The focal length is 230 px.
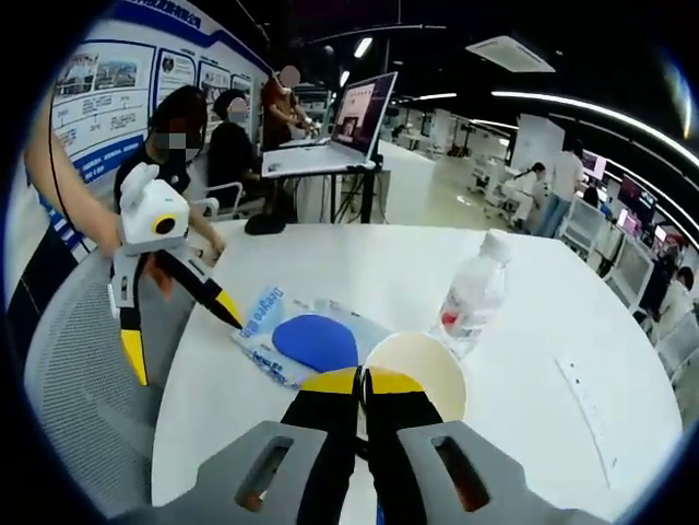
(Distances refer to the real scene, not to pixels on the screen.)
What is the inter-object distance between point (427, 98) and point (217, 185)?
17.121 ft

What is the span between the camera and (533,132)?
351.6cm

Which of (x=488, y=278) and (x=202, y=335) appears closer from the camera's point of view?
(x=488, y=278)

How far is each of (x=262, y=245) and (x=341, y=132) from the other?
0.45 meters

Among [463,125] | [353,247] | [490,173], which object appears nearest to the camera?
[353,247]

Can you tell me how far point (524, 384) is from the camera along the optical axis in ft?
0.76

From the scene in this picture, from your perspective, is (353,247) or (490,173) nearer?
(353,247)

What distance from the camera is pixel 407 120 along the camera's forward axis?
4.67 metres

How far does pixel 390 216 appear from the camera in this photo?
203.5 centimetres

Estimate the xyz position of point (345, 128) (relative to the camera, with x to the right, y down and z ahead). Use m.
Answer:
(-0.046, -0.421, 0.615)

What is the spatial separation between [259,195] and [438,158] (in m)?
4.64

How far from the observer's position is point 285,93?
70.03 inches

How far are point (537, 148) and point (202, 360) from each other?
6.09 m

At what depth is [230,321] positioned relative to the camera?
235mm

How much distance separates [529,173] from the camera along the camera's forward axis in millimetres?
2419

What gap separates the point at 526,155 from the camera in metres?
3.88

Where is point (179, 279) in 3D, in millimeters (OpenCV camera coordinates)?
(-211, 15, 208)

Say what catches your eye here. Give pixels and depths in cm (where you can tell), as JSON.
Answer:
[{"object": "clear water bottle", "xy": [471, 298]}, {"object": "plastic package", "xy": [262, 325], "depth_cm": 27.9}, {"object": "cup", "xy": [428, 372], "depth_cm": 13.0}, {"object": "stand", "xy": [368, 195], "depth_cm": 73.2}, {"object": "grey mesh chair", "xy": [71, 361]}]
